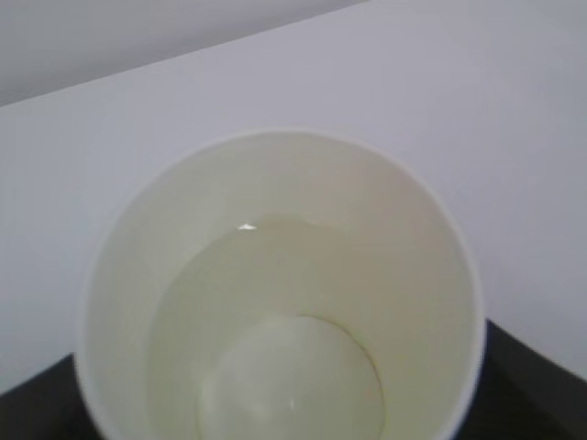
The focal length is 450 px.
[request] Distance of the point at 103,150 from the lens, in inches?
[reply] 9.5 inches
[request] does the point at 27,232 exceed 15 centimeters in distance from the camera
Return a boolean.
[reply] True
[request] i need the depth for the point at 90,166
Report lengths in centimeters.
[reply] 23.1 centimeters
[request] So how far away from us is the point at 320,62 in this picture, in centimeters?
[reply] 30.9 centimeters
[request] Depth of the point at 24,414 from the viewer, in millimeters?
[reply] 65 millimeters
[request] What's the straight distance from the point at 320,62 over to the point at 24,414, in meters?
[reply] 0.281 meters
